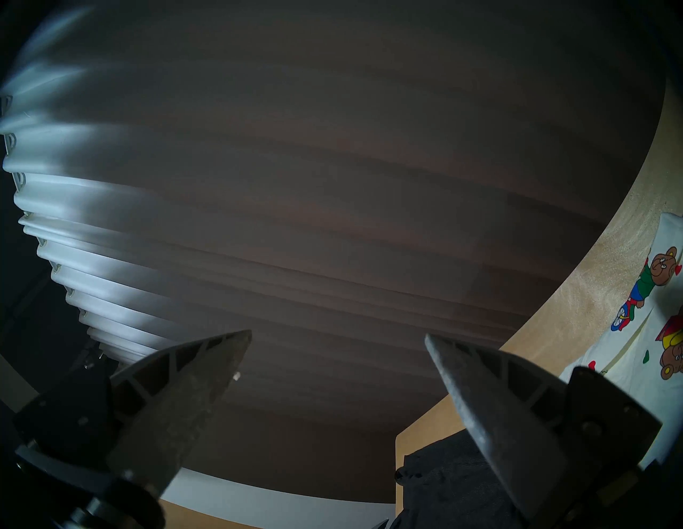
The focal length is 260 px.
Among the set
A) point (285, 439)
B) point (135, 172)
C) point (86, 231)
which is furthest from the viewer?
point (285, 439)

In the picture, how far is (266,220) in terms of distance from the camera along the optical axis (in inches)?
35.04

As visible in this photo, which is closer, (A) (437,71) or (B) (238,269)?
(A) (437,71)

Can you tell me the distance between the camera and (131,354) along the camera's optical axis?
5.828 ft

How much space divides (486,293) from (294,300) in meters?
0.768

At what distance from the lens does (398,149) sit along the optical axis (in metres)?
0.688

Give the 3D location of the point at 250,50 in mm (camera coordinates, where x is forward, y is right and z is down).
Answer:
(561, -213, -522)

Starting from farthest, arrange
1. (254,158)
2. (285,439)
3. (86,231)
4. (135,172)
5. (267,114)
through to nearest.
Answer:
(285,439) → (86,231) → (135,172) → (254,158) → (267,114)

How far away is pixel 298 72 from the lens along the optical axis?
1.937 feet

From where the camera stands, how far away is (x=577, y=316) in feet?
0.787

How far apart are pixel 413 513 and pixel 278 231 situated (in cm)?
85.9

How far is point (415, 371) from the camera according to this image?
1342mm

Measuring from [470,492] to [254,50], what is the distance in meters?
0.965

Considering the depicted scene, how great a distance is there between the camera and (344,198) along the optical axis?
80.2 centimetres

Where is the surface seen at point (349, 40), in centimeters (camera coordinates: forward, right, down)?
(52.8, 2.8, -50.9)

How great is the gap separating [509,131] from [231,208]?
87.2cm

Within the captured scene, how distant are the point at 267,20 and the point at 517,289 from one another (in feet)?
3.804

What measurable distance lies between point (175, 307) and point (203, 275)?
1.146 feet

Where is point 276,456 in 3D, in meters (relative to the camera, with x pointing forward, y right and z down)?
(1.874, -0.485, 1.526)

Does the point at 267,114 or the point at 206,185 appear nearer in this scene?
the point at 267,114

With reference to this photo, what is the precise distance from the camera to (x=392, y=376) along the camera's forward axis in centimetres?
140.9

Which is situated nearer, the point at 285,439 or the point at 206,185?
the point at 206,185

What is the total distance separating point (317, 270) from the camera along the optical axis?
0.996m
